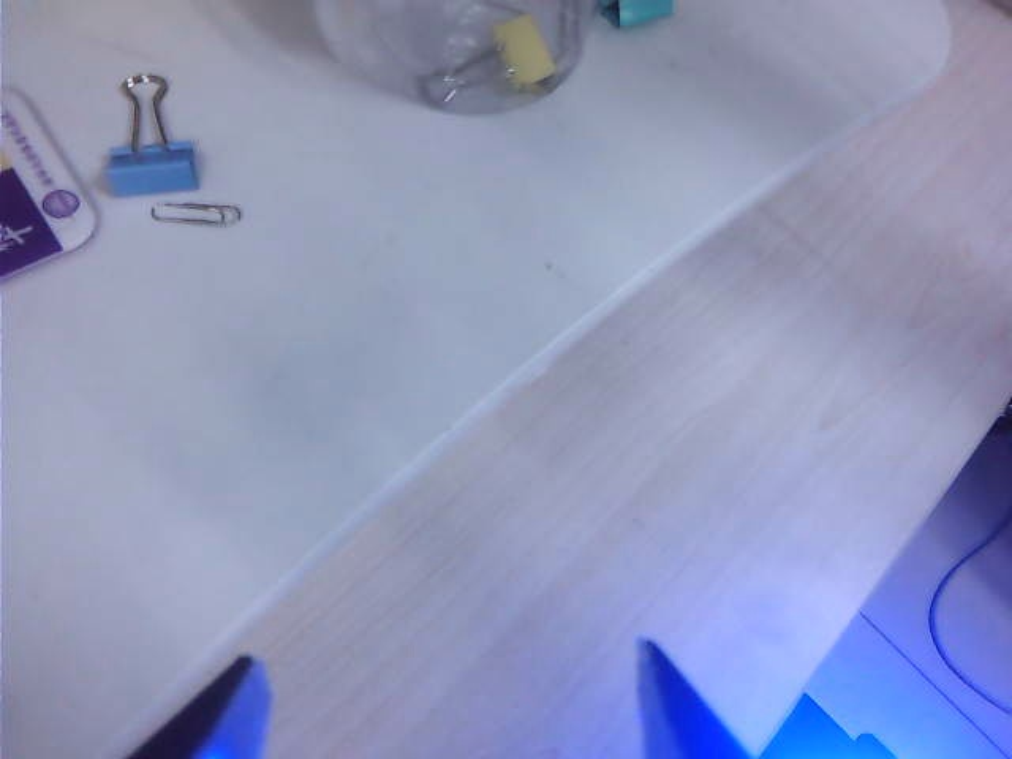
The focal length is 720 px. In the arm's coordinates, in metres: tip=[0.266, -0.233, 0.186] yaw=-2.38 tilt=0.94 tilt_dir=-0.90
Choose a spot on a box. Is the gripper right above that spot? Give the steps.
Box: pixel (451, 49)
Going straight down, the gripper lands at: (426, 695)
Offset right in the picture ≈ -0.009 m (measured parallel to the ground, though from here the point appears right of the landing spot)
Offset up in the picture ≈ 0.228 m
Picture right, in the arm's axes = (cos(yaw), sin(yaw)) = (cos(-2.38), sin(-2.38)) = (-0.724, -0.690)
Picture up, in the arm's axes = (-sin(yaw), cos(yaw)) = (0.690, -0.724)
Move = offset right · picture right + offset up · picture up = -0.009 · (-0.724, -0.690) + 0.228 · (0.690, -0.724) = (0.164, -0.159) m
Goal = tip + move = (0.266, -0.233) + (0.164, -0.159) = (0.430, -0.392) m
Distance to move = √(0.164² + (-0.159)²) = 0.228 m
Lined up (within 0.02 m)? 0.228 ≥ 0.02, so no
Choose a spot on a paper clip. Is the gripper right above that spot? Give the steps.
Paper clip: pixel (198, 211)
Going straight down, the gripper lands at: (426, 695)
Offset right in the picture ≈ -0.087 m
Offset up in the picture ≈ 0.144 m
Picture right, in the arm's axes = (cos(yaw), sin(yaw)) = (cos(-2.38), sin(-2.38)) = (-0.724, -0.690)
Picture up, in the arm's axes = (-sin(yaw), cos(yaw)) = (0.690, -0.724)
Move = offset right · picture right + offset up · picture up = -0.087 · (-0.724, -0.690) + 0.144 · (0.690, -0.724) = (0.162, -0.044) m
Goal = tip + move = (0.266, -0.233) + (0.162, -0.044) = (0.428, -0.277) m
Distance to move = √(0.162² + (-0.044)²) = 0.168 m
Lined up (within 0.02 m)? 0.168 ≥ 0.02, so no
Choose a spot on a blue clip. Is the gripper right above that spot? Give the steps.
Blue clip: pixel (154, 160)
Going straight down, the gripper lands at: (426, 695)
Offset right in the picture ≈ -0.101 m
Offset up in the picture ≈ 0.156 m
Picture right, in the arm's axes = (cos(yaw), sin(yaw)) = (cos(-2.38), sin(-2.38)) = (-0.724, -0.690)
Picture up, in the arm's axes = (-sin(yaw), cos(yaw)) = (0.690, -0.724)
Move = offset right · picture right + offset up · picture up = -0.101 · (-0.724, -0.690) + 0.156 · (0.690, -0.724) = (0.181, -0.043) m
Goal = tip + move = (0.266, -0.233) + (0.181, -0.043) = (0.447, -0.276) m
Distance to move = √(0.181² + (-0.043)²) = 0.186 m
Lined up (within 0.02 m)? 0.186 ≥ 0.02, so no
